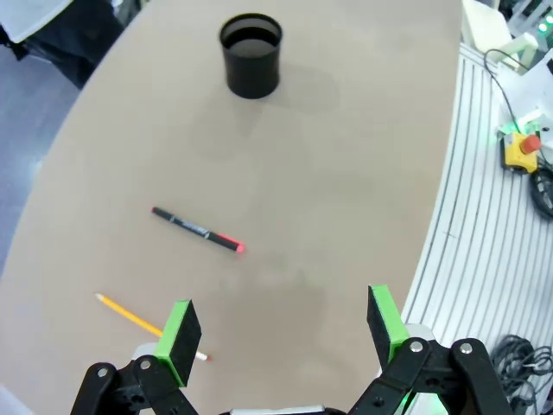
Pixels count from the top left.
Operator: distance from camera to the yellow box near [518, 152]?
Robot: It's roughly 535 millimeters from the lens.
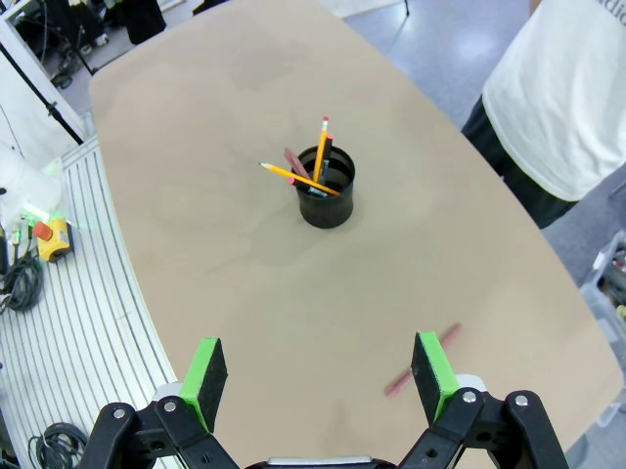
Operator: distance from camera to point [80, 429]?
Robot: It's roughly 559 millimeters from the lens.
